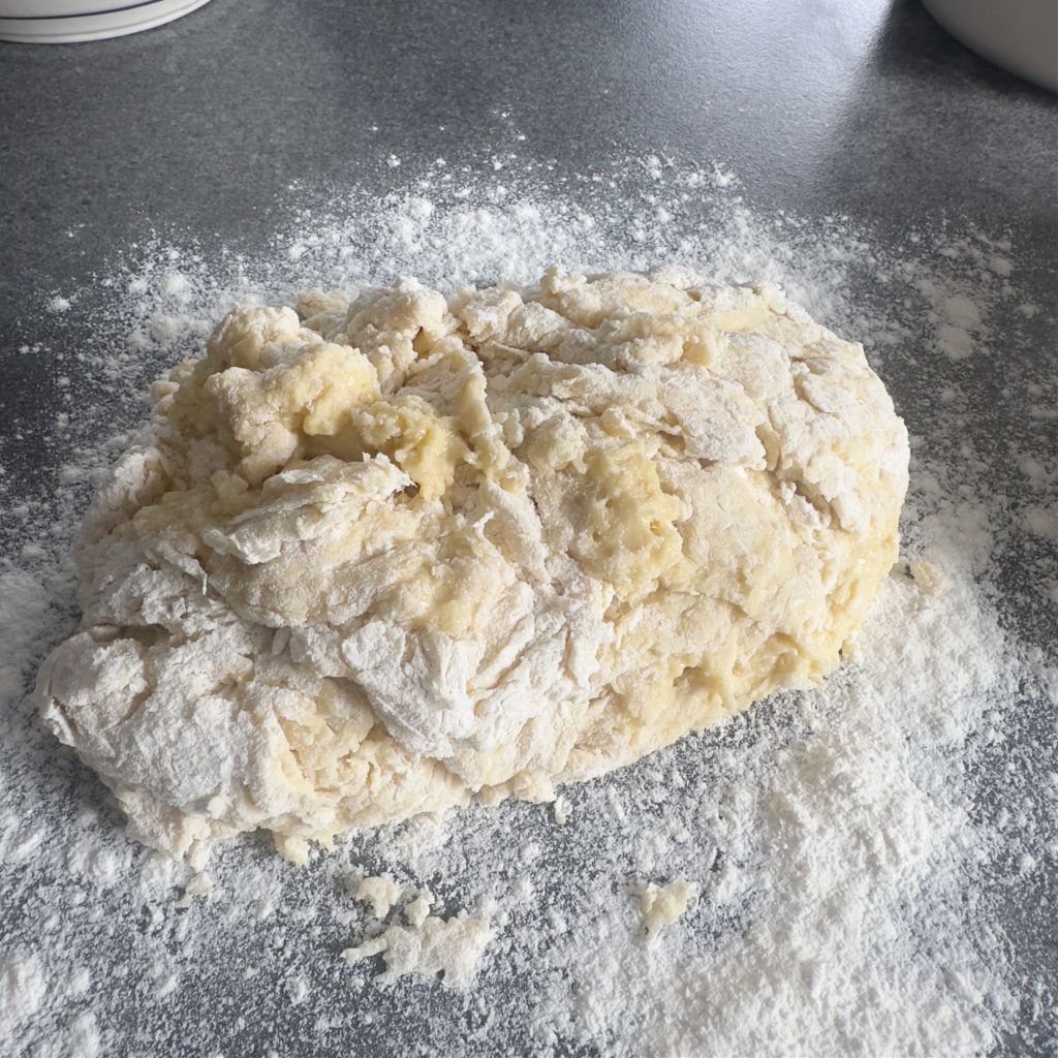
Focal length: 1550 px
What is the real-world size of the scattered flour crumb at x=429, y=950 at its longest? -> 36 mm.
Measure the shaggy dough ball for me, longest side. -> 227 mm.
how far away is the shaggy dough ball at x=470, y=548 from the scattered flour crumb at x=429, y=950 -> 101 mm.
